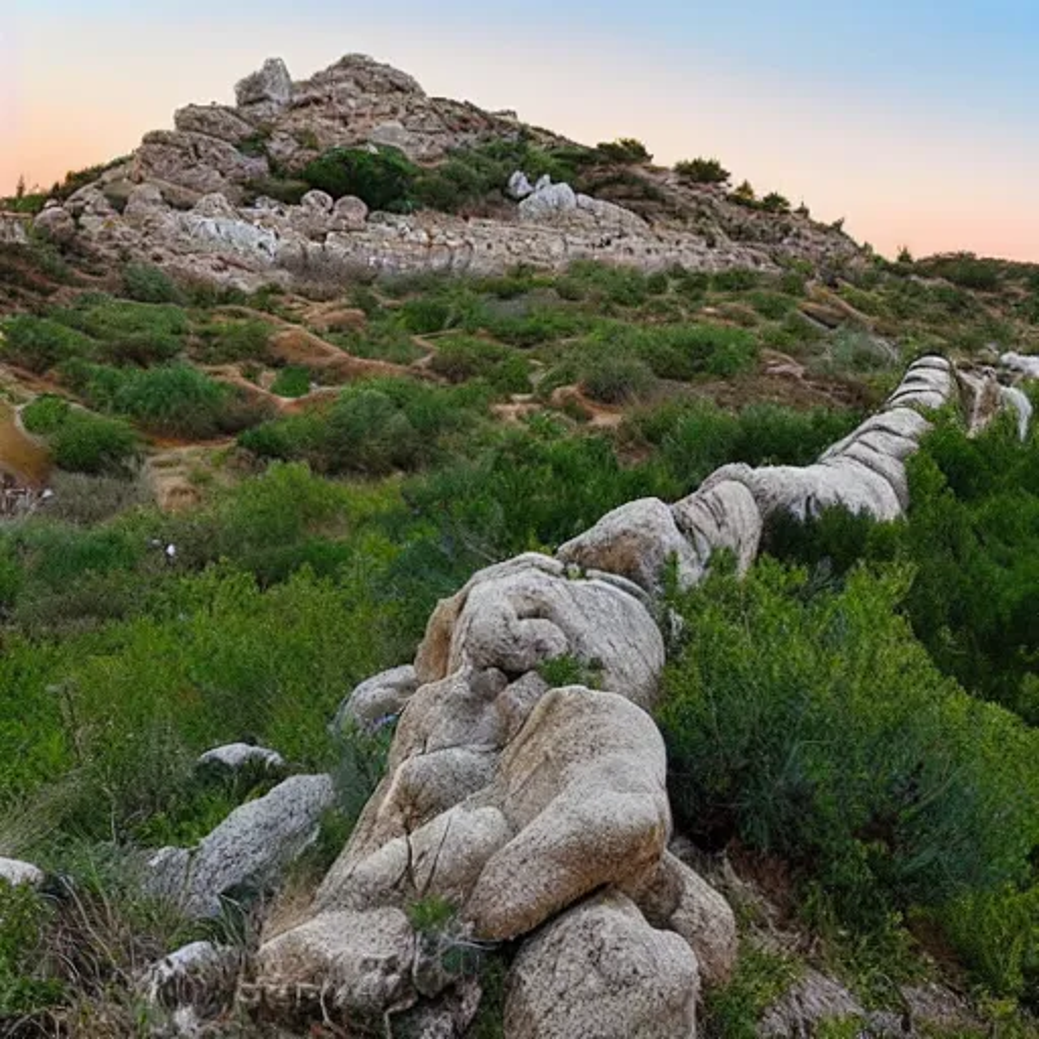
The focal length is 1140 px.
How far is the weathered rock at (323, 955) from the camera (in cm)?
270.3
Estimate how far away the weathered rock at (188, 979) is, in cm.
290.0
